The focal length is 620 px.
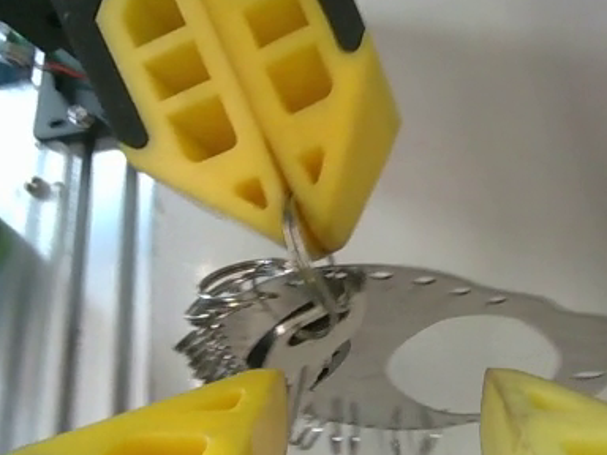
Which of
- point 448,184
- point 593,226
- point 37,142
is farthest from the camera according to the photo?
point 37,142

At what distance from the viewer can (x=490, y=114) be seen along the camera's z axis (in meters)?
0.355

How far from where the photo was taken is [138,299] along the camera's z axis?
13.98 inches

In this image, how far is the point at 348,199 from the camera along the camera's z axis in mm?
114

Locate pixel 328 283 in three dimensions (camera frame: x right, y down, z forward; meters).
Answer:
(0.005, 0.010, 0.115)

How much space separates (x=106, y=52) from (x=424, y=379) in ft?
0.774

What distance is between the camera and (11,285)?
1.230 feet

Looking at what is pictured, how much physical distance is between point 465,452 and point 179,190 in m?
0.226

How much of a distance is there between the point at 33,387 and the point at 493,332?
239 mm

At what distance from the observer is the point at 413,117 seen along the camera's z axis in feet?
1.199

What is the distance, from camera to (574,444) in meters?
0.069

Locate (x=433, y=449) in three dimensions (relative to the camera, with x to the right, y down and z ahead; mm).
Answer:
(61, 103, 291)

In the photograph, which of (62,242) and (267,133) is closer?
(267,133)

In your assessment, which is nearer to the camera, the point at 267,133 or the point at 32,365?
the point at 267,133

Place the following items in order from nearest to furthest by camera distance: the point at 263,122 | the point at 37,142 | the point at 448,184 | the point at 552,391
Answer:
the point at 552,391
the point at 263,122
the point at 448,184
the point at 37,142

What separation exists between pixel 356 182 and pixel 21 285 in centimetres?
31.1

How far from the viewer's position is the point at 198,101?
11.3cm

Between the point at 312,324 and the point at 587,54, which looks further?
the point at 587,54

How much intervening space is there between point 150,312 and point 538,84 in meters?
0.258

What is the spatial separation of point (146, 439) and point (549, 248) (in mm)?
282

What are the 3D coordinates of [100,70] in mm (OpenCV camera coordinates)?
(-37, -29, 117)

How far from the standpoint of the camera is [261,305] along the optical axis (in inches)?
4.47

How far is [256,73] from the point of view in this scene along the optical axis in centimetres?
11.1
